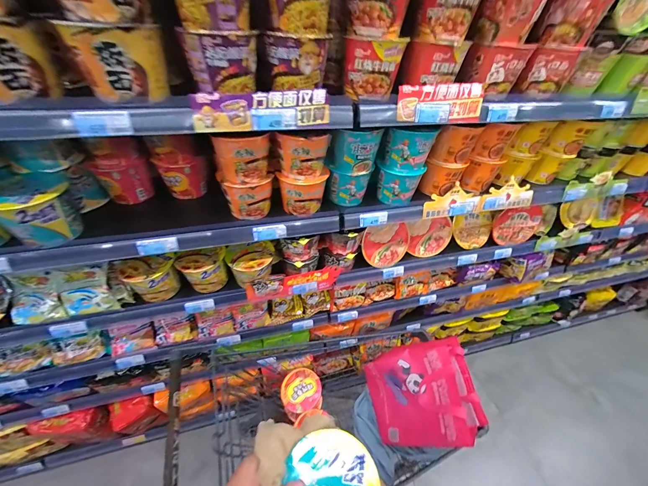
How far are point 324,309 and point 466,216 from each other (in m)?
0.641

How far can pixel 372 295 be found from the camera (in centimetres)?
109.4

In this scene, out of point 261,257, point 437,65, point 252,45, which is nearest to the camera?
point 252,45

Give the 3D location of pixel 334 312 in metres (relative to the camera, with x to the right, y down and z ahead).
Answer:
(0.040, 0.269, 1.056)

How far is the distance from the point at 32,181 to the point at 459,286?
4.520 ft

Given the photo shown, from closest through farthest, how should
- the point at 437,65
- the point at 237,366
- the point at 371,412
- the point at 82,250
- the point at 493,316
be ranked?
1. the point at 437,65
2. the point at 82,250
3. the point at 371,412
4. the point at 237,366
5. the point at 493,316

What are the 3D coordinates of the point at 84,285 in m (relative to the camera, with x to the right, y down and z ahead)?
(-0.616, 0.110, 0.702)

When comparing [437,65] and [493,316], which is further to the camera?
[493,316]

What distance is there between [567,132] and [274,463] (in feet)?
3.583

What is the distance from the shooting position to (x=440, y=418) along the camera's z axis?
2.557ft

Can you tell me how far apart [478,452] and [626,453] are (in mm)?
829

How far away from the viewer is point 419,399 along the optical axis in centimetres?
84.2

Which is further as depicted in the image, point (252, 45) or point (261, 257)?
point (261, 257)

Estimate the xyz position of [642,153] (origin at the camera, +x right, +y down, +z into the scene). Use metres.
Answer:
(1.128, -0.317, 0.968)

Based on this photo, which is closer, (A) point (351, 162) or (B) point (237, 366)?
(A) point (351, 162)

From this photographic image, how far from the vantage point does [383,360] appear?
973mm

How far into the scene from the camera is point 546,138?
0.826m

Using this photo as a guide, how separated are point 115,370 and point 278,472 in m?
0.808

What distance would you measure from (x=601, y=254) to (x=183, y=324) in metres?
1.897

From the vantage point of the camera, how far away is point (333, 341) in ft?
3.899

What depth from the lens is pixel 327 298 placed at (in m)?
1.064

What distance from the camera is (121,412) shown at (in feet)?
3.373

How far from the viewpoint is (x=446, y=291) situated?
118.7cm
